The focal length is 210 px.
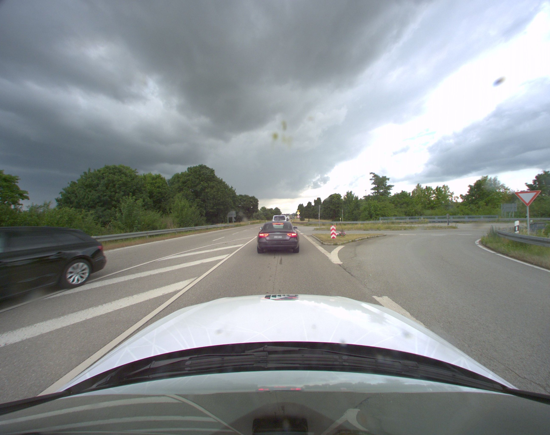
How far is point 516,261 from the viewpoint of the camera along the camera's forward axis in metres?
6.84

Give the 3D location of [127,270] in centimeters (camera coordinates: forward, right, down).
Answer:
(615, -453, 161)

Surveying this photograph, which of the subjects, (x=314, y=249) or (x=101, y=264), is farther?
(x=314, y=249)

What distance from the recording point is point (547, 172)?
36.3 metres

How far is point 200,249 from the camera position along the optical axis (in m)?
10.3

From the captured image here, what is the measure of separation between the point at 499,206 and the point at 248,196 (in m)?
61.8

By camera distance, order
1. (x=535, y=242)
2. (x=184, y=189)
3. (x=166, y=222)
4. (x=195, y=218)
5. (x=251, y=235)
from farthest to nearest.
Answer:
(x=184, y=189)
(x=195, y=218)
(x=166, y=222)
(x=251, y=235)
(x=535, y=242)

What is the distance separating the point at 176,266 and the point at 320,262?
4.72m

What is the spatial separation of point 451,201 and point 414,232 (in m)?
43.4

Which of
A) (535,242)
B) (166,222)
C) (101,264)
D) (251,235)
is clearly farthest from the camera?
(166,222)

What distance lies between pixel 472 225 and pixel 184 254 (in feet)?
118

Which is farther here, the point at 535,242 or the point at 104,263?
the point at 535,242

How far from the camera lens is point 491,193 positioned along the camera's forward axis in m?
38.7

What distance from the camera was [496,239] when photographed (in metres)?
11.5

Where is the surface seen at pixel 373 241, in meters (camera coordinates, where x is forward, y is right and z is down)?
(12.40, 5.69, 1.52)

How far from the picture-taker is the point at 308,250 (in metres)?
9.58

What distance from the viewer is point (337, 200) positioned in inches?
2487

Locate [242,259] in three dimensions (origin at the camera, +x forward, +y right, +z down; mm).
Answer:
(7656, -1364, 1580)

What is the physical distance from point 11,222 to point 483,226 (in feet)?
135

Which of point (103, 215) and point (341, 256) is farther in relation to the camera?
point (103, 215)

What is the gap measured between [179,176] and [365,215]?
35532 mm

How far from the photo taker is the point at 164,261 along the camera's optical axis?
295 inches

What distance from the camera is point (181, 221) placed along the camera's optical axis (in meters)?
24.4
